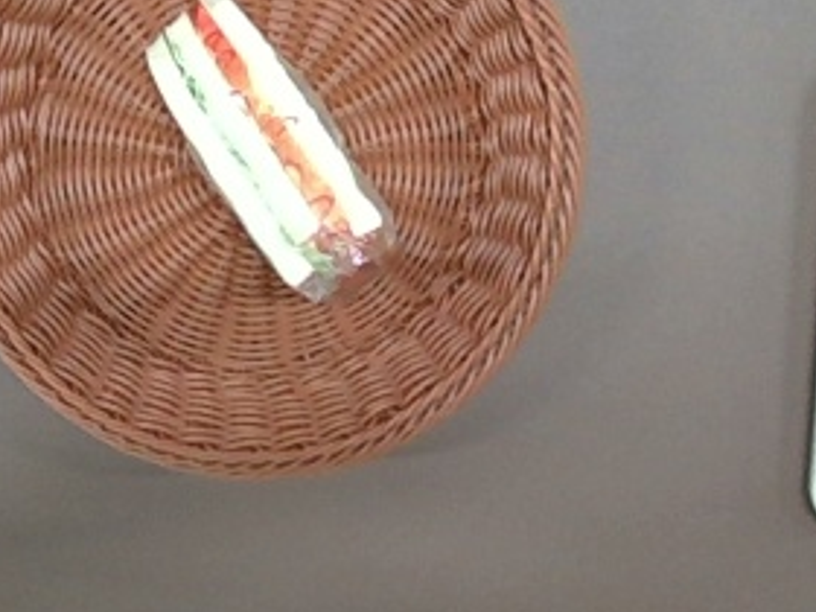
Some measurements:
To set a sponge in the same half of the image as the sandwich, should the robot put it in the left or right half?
left
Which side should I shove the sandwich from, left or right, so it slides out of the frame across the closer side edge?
right
